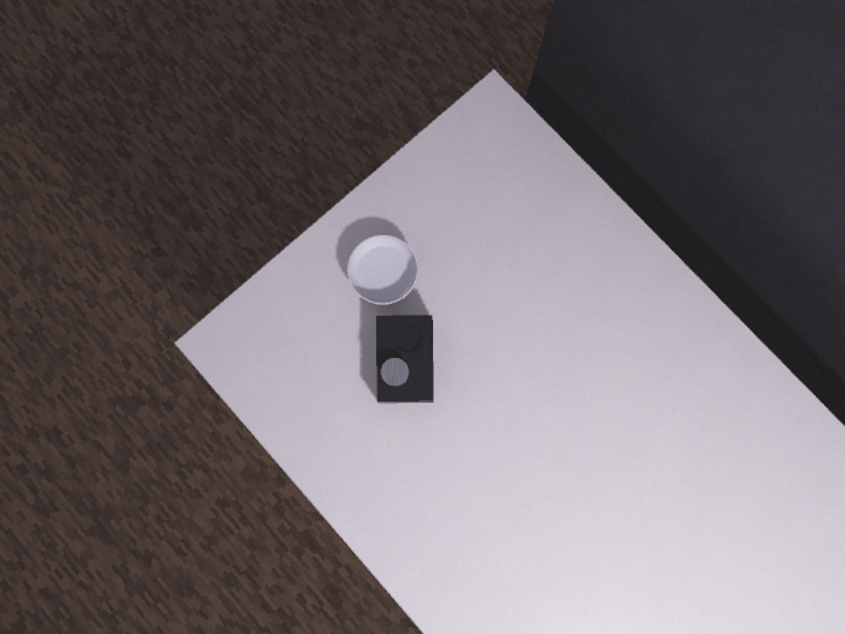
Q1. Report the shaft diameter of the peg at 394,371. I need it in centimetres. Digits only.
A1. 3.6

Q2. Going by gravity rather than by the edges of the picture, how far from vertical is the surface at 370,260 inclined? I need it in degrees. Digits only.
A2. 89

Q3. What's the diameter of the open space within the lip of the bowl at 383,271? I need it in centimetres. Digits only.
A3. 9.4

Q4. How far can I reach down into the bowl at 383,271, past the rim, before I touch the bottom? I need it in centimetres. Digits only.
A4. 2.3

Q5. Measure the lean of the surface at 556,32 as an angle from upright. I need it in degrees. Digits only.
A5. 0

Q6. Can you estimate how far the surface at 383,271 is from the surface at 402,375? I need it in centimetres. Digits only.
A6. 16.1

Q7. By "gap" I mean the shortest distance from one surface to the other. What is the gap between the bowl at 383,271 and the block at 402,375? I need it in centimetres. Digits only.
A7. 1.8

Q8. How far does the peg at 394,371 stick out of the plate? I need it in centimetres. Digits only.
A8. 1.5

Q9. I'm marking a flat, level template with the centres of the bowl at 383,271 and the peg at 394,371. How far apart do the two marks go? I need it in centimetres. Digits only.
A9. 14.4

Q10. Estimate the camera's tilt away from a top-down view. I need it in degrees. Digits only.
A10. 9

